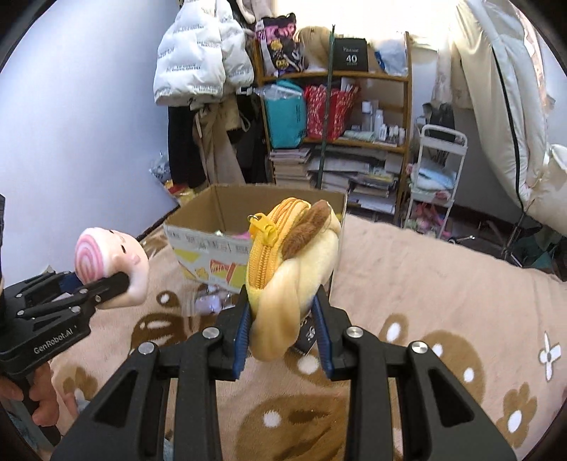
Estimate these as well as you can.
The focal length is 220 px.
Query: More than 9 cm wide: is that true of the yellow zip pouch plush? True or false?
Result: false
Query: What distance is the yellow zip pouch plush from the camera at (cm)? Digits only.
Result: 10.3
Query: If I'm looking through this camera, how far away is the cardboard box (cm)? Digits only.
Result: 28.1
